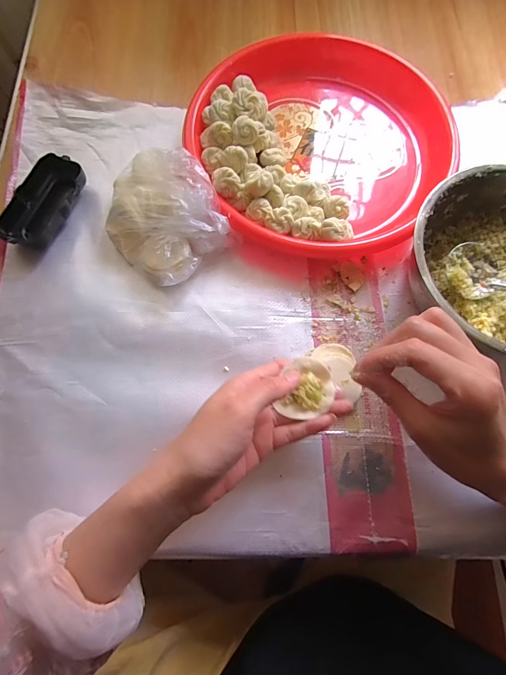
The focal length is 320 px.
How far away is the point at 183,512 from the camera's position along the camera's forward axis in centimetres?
21.5

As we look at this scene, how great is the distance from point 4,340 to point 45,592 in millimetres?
235

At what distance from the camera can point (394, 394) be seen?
0.735 feet

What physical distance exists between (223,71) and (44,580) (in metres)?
0.502

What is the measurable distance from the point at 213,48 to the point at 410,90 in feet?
0.889

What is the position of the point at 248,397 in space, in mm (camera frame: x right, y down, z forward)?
(-3, 41, 219)

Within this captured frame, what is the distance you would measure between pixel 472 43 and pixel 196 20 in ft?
1.283

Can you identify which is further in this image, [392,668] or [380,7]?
[380,7]

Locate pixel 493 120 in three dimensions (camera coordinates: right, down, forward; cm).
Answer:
(30.6, -27.6, 40.8)

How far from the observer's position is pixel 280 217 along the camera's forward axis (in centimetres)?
32.1

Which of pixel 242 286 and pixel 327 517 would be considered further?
pixel 242 286

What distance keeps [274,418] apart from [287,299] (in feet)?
0.421

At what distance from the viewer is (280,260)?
34.9 cm

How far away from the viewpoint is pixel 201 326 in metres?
0.323

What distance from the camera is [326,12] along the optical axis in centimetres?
46.6

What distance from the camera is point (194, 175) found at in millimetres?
312

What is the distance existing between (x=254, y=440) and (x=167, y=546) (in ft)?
0.356

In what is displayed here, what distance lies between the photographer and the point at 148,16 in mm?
458

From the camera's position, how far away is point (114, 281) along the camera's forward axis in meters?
0.338

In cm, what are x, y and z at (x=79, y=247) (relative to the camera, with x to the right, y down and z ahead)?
(-18.8, -9.8, 34.9)

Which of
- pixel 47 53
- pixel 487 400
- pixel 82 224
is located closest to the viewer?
pixel 487 400

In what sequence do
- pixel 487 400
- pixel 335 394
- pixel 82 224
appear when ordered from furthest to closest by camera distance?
pixel 82 224 → pixel 335 394 → pixel 487 400

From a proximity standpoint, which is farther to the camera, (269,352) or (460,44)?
(460,44)
